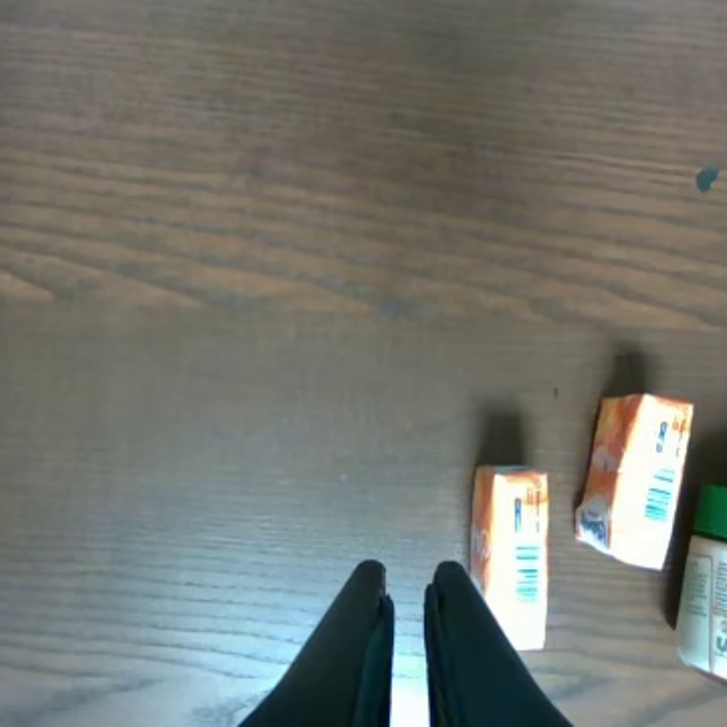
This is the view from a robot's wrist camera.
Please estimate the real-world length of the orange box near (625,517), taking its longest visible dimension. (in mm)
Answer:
Around 73 mm, longest side.
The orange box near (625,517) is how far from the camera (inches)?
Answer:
Around 11.3 in.
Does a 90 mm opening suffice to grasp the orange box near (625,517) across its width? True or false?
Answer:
True
